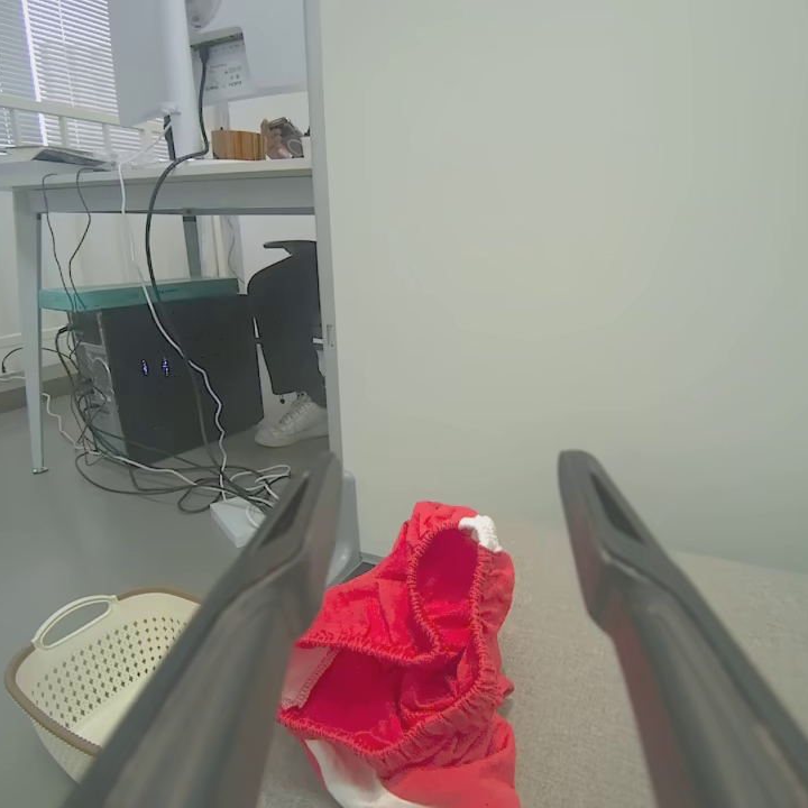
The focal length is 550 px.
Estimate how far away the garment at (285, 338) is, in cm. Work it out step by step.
Physical size ≈ 41.2 cm
Edge pixels: (281, 260), (289, 392)
Size in the image = √((289 - 281)² + (392 - 260)²) = 132 px
Distance = focal length × physical size / size in the image = 550 × 41.2 / 132 = 171.7 cm
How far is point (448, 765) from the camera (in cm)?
26.3
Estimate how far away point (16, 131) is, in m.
2.222
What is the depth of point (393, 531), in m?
1.008
